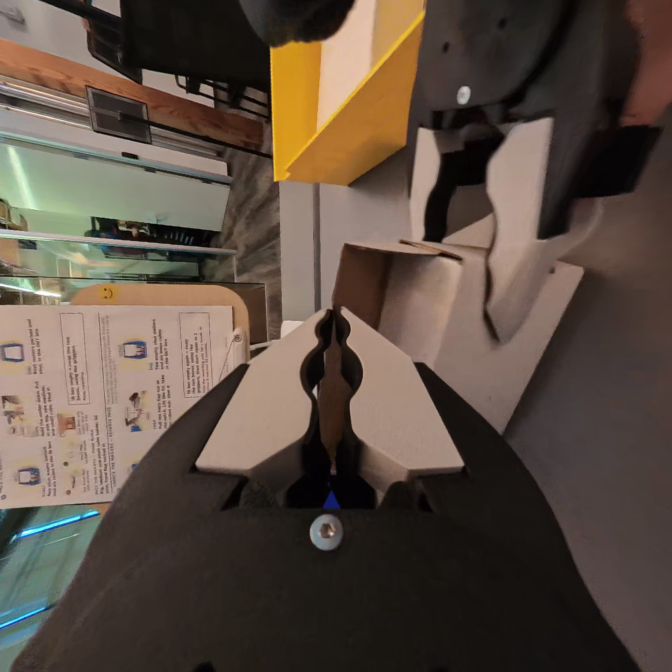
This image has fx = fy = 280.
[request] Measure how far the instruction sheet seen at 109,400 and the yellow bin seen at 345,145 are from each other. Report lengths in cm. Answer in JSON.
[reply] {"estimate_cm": 44.7}
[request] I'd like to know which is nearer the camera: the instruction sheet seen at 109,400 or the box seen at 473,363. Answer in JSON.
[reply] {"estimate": "box"}
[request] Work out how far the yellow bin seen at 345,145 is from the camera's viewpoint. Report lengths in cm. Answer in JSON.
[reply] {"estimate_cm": 28.8}
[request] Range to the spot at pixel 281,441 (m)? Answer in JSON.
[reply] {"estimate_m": 0.070}
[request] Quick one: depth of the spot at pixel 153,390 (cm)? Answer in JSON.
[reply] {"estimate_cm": 40.6}
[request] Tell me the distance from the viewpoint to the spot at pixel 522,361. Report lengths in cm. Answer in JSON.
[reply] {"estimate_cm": 18.0}
